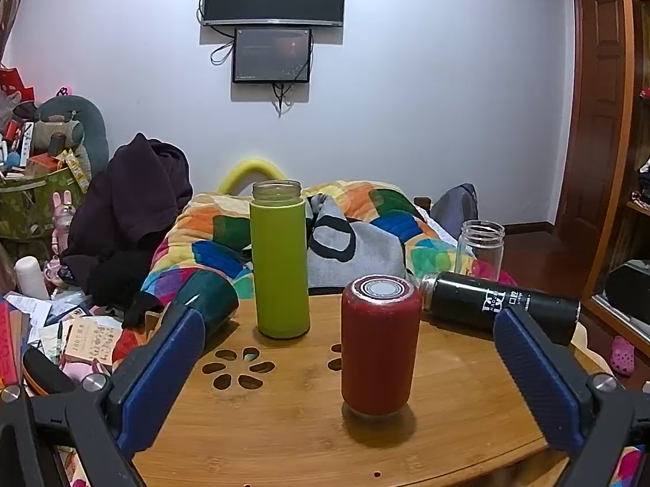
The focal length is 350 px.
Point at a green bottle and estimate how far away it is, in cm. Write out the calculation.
Location: (278, 206)
Opposite edges: (253, 260), (306, 258)
Size in the image = √((306 - 253)² + (260 - 258)²) = 53 px
Physical size ≈ 6.0 cm
Depth = focal length × physical size / size in the image = 350 × 6.0 / 53 = 39.6 cm
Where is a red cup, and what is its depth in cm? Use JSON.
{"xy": [379, 307], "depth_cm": 24.0}
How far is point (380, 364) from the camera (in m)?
0.25
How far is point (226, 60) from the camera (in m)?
1.68
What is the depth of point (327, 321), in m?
0.45
